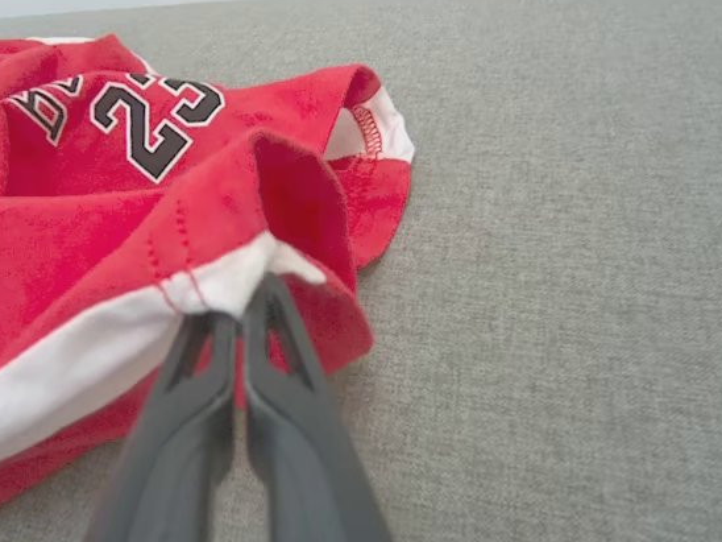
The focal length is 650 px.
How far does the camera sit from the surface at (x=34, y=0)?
About 617 mm.

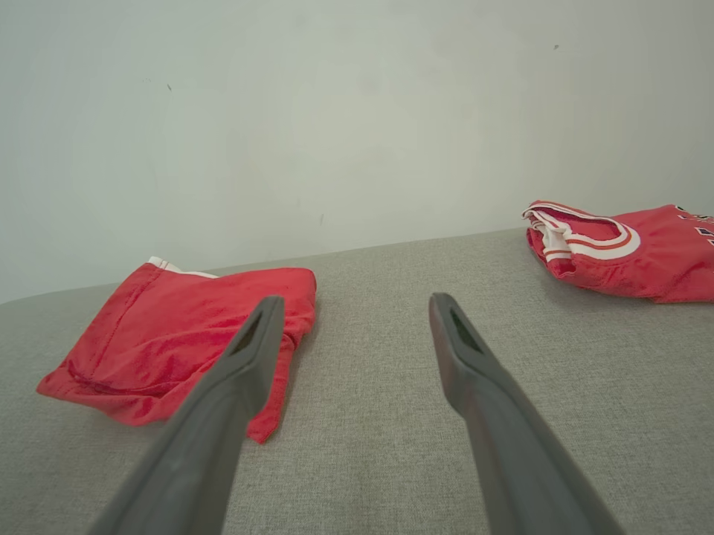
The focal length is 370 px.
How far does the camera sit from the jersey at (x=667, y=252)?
About 281 mm.

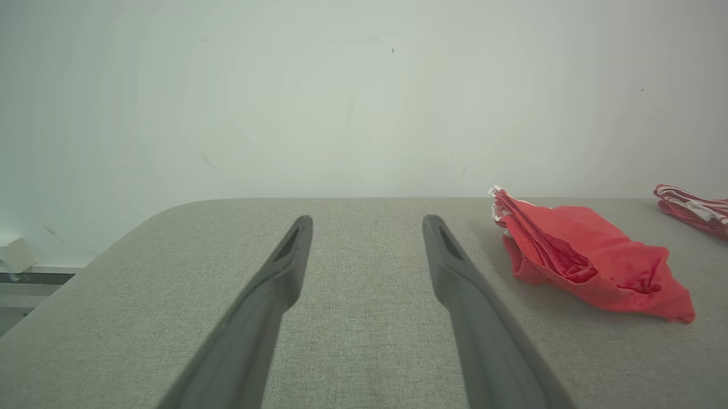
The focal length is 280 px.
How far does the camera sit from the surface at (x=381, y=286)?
About 281 mm.

